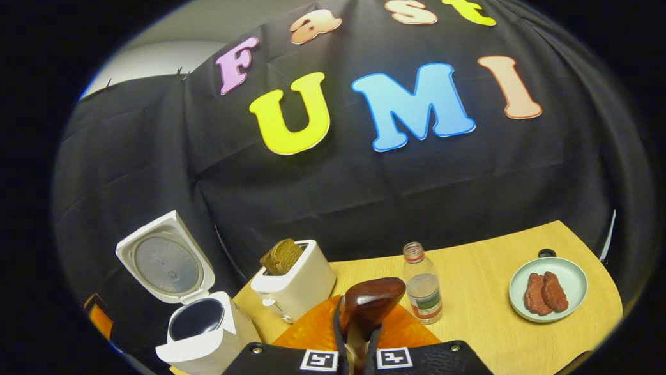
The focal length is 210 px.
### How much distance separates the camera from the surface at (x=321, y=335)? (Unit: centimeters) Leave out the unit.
7.7

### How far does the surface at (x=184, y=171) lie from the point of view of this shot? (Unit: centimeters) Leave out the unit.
81.8

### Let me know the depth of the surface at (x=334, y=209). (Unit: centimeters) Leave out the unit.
72.9

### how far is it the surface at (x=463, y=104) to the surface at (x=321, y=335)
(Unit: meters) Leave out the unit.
0.704

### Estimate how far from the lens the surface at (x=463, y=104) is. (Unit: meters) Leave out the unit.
0.501

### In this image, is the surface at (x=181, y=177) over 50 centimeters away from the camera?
yes

